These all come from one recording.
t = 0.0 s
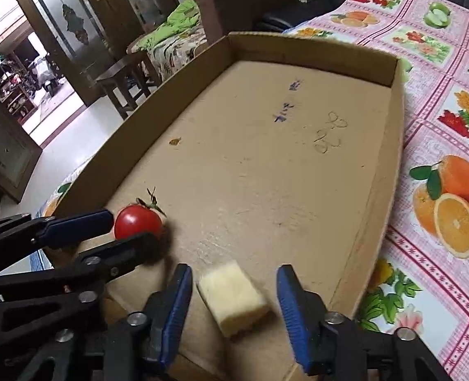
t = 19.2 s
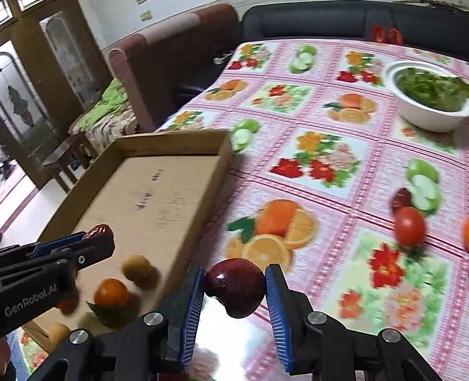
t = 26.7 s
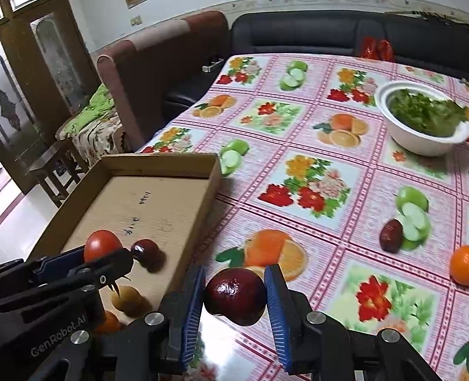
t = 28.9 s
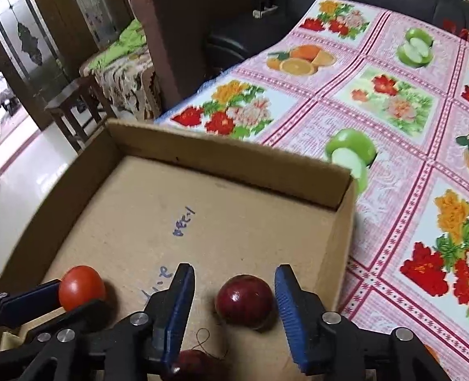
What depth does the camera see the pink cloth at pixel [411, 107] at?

~8.0 inches

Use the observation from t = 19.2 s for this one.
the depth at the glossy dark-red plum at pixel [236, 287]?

~4.2 inches

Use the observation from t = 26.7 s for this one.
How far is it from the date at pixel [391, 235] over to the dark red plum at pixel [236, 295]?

~6.6 inches

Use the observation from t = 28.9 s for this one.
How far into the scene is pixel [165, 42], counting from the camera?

~38.9 inches

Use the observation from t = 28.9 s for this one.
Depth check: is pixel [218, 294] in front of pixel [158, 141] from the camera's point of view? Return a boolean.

true

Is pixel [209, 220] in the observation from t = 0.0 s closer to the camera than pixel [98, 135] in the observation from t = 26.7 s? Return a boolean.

true

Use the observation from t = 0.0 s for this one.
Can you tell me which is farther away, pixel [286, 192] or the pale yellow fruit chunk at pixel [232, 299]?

pixel [286, 192]

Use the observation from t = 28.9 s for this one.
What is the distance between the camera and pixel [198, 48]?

~43.7 inches

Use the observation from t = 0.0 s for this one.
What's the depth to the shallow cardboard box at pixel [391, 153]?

~5.4 inches

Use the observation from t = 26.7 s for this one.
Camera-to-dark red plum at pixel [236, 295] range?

~4.0 inches

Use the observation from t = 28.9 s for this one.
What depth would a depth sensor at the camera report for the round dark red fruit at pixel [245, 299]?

~4.4 inches

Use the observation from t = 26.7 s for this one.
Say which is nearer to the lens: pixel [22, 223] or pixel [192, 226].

pixel [192, 226]

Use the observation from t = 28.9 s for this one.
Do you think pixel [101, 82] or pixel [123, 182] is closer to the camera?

pixel [123, 182]

